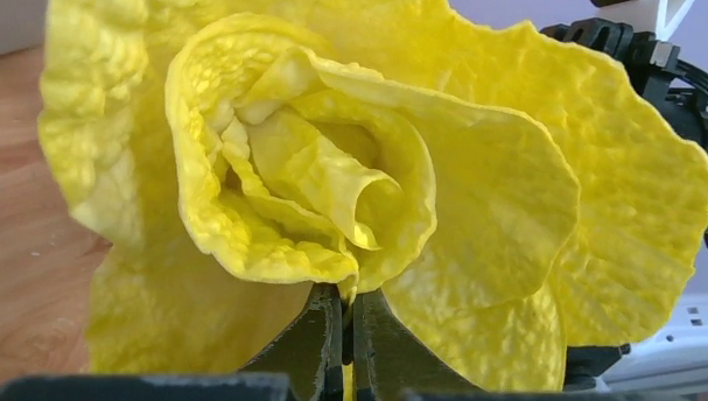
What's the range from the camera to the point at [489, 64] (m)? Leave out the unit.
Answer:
0.133
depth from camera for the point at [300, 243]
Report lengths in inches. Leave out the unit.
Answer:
4.7
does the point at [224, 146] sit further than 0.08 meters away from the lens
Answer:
Yep
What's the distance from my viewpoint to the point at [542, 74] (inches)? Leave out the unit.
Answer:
5.2
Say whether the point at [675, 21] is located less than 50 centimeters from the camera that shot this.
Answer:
Yep
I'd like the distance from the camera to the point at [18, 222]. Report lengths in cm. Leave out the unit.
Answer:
26.8
